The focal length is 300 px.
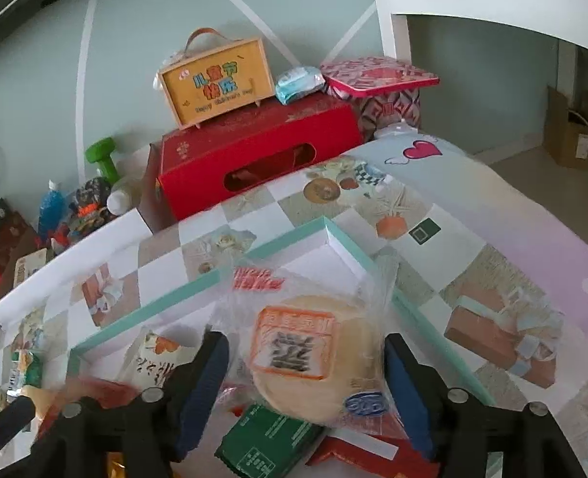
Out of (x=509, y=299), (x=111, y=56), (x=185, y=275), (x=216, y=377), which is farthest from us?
(x=111, y=56)

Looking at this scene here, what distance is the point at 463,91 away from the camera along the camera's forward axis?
0.784 meters

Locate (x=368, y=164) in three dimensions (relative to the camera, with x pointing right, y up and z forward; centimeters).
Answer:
(9.1, 9.1, 34.7)

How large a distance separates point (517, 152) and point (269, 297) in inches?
57.74

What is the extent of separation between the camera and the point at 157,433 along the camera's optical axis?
0.191 feet

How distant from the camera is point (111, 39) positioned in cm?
42.2

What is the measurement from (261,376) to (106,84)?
0.664m

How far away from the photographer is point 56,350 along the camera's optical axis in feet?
0.838

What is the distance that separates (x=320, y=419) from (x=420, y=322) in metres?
0.103

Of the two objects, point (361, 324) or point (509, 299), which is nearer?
point (361, 324)

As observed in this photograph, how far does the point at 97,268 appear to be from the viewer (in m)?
0.338

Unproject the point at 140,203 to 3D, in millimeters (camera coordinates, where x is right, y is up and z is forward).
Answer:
(-218, 53, 380)

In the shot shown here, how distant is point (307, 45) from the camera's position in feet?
1.923

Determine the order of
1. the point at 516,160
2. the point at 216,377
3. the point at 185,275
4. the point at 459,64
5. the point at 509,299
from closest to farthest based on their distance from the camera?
the point at 216,377 < the point at 509,299 < the point at 185,275 < the point at 459,64 < the point at 516,160

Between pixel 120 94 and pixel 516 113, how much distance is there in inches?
55.11

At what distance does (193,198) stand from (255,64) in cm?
29.0

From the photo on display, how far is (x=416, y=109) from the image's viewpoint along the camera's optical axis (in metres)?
0.554

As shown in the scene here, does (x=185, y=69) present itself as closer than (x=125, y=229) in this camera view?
No

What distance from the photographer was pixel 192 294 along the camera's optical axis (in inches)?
9.77

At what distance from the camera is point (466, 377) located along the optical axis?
0.134 metres

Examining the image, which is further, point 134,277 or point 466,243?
point 134,277

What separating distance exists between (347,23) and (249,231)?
0.607m

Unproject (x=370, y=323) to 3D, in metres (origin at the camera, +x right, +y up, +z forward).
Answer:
(0.028, -0.031, 0.104)
